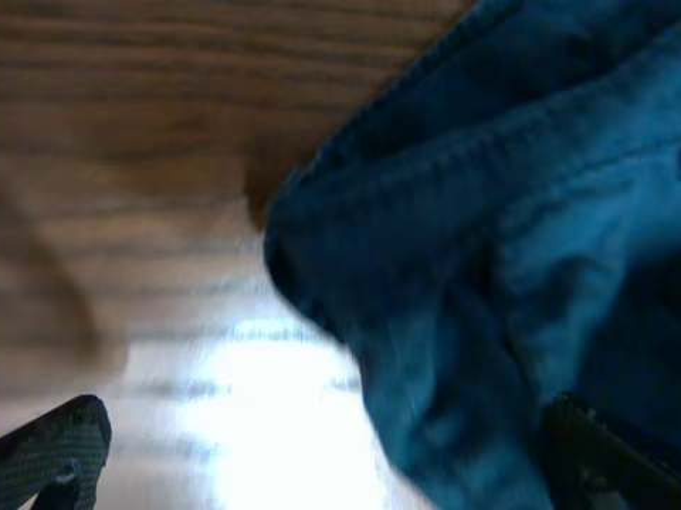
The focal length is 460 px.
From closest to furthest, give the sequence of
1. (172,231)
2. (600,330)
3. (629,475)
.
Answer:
(629,475), (172,231), (600,330)

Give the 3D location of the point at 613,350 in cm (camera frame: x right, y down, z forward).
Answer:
(7.3, 2.5, 12.4)

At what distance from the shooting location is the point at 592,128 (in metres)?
0.105

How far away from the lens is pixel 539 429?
9.8 centimetres

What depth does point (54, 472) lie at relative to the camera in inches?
2.98

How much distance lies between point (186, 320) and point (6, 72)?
6.1 centimetres

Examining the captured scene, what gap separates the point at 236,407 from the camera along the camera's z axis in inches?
4.66

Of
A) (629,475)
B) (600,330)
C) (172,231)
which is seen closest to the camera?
(629,475)

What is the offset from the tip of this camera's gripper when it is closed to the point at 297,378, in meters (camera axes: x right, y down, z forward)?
(-0.008, -0.001, 0.026)

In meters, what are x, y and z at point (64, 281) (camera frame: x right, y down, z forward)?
(-0.060, 0.006, 0.097)

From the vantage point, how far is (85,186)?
9.3 cm

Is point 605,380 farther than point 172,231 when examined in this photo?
Yes

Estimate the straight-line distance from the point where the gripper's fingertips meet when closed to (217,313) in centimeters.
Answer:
3.5

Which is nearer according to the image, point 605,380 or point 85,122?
point 85,122

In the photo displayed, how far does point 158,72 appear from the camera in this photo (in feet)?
0.298

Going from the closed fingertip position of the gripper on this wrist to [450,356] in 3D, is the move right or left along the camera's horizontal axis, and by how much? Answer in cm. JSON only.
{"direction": "right", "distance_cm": 2.8}

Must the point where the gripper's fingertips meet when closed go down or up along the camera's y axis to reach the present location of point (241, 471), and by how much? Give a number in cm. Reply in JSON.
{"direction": "down", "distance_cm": 2.5}

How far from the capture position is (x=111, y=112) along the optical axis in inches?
3.56

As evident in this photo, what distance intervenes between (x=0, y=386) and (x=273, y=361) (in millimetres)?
62

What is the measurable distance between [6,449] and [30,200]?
49 mm

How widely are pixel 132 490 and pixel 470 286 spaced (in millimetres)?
101

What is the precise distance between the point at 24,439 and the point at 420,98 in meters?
0.099

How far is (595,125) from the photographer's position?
105 mm

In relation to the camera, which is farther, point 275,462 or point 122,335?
point 275,462

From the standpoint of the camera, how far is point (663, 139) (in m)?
0.112

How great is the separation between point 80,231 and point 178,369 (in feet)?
0.129

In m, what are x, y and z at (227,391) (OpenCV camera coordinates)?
(-0.029, 0.035, 0.116)
